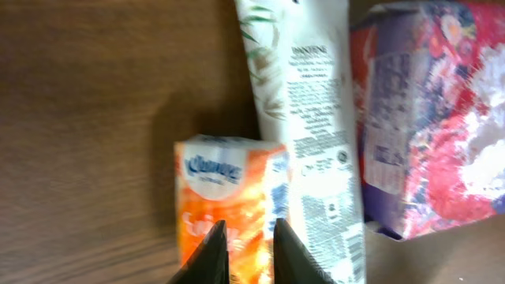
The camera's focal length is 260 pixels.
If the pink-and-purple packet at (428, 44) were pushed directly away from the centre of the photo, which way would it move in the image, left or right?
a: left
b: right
b
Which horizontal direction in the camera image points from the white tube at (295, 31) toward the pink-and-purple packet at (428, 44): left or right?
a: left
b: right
b
